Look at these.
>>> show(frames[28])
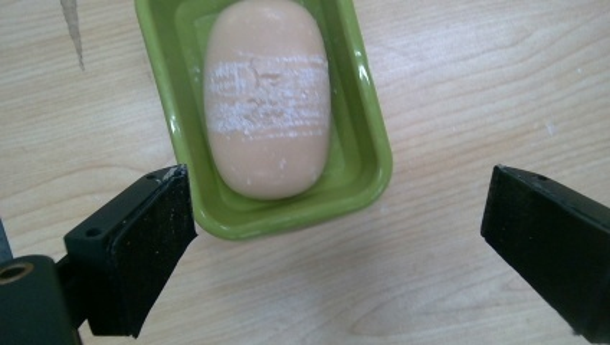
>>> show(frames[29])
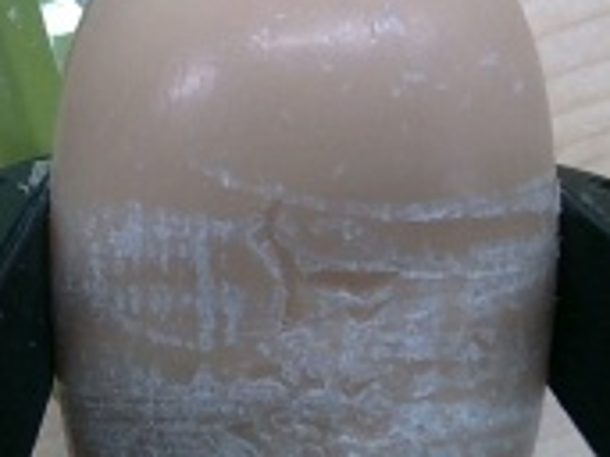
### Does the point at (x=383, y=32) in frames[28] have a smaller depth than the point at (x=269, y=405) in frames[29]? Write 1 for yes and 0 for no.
0

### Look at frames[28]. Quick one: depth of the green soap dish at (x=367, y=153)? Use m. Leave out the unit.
0.147

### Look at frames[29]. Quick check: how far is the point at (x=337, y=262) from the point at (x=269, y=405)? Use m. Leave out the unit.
0.016

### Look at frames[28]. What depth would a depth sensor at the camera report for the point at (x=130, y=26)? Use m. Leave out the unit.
0.172

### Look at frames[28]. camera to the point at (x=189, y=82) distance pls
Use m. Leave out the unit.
0.159

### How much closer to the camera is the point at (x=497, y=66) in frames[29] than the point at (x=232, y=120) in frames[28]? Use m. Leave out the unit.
0.056

